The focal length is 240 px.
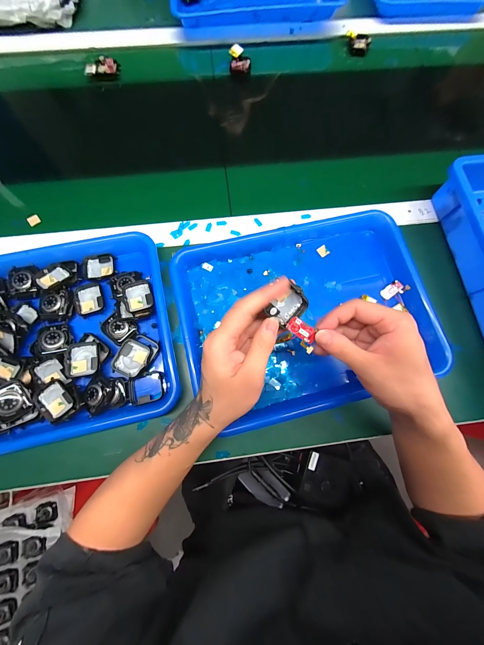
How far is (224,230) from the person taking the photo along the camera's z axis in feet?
1.235

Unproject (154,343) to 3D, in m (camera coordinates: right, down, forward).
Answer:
(-0.117, 0.028, 0.324)

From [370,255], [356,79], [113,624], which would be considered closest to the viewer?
[113,624]

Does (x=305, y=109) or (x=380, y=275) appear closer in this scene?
(x=380, y=275)

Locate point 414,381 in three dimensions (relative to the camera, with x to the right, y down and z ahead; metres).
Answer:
(0.146, 0.050, 0.206)

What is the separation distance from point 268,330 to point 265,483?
0.285 m

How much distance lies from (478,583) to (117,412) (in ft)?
1.250

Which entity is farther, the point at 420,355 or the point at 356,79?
the point at 356,79

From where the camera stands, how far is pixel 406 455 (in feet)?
0.872

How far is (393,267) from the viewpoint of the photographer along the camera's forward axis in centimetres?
35.6

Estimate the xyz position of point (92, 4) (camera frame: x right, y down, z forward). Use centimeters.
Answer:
(-29.8, -63.7, 48.7)

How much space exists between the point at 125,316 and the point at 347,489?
0.414 meters

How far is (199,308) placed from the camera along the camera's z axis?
341 millimetres

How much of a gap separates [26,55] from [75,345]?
0.610m

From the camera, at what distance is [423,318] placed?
0.334 m

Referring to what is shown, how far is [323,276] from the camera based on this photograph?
362 millimetres

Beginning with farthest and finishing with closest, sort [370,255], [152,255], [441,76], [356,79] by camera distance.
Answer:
[356,79]
[441,76]
[370,255]
[152,255]

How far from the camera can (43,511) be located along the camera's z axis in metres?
0.526

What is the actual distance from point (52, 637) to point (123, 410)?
7.05 inches

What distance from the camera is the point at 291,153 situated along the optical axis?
148.2 centimetres

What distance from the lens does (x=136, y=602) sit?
21.6 cm

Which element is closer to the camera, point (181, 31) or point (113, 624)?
point (113, 624)

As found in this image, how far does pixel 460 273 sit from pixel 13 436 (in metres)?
0.639
